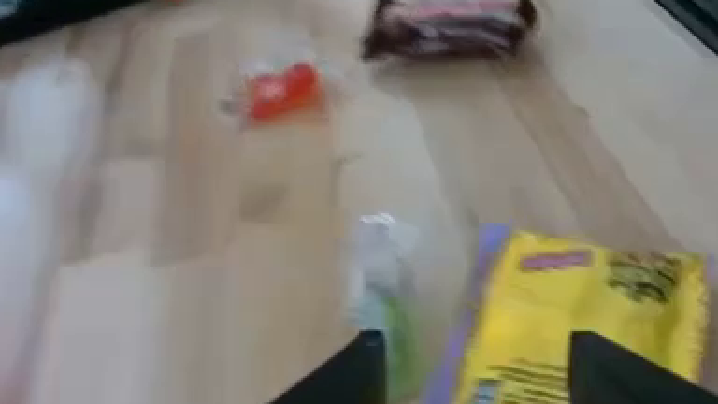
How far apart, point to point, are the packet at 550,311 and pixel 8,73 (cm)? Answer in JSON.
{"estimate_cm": 44.5}

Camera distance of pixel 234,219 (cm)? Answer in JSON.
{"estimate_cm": 28.3}

